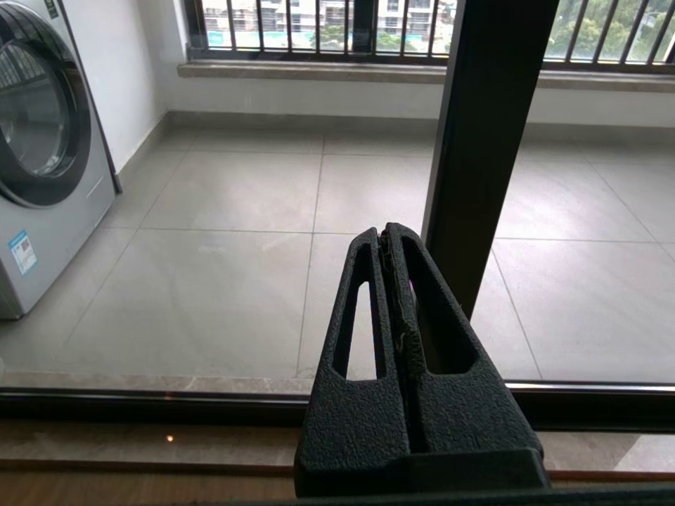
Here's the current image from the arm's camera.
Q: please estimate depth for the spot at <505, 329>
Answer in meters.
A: 1.17 m
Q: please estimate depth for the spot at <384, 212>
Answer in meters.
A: 1.51 m
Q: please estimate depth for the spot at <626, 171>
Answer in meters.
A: 1.71 m
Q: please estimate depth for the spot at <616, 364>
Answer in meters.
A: 1.09 m
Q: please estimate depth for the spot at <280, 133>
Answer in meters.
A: 1.84 m
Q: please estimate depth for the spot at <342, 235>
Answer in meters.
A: 1.42 m
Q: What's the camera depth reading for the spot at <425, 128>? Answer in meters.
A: 1.89 m
